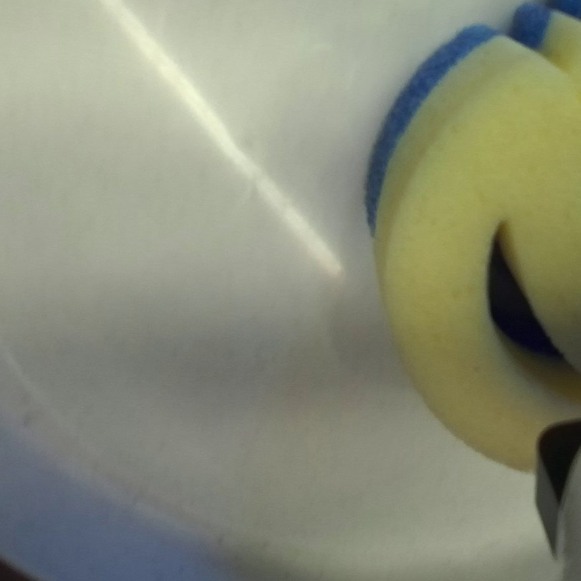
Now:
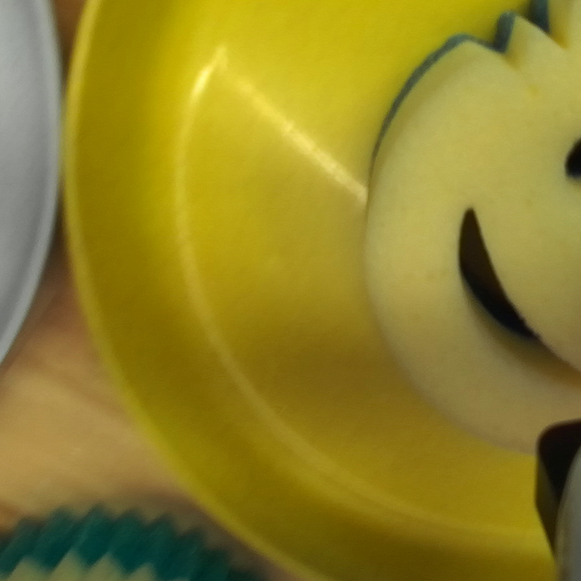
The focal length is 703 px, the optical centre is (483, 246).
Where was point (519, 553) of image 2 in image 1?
out of view
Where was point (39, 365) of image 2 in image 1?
out of view
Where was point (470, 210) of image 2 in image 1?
moved
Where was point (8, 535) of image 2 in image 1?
out of view
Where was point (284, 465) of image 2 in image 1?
out of view
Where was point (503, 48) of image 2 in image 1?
moved
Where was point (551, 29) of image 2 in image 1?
moved
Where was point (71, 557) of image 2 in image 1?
out of view
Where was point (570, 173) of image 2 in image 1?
moved
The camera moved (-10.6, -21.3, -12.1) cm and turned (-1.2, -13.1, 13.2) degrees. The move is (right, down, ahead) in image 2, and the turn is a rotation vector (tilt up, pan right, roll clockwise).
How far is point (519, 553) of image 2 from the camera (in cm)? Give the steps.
Same point in image 1: out of view, so can't triangulate
Depth ≈ 21.8 cm
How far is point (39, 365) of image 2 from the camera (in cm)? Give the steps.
Same point in image 1: out of view, so can't triangulate
Depth ≈ 19.1 cm
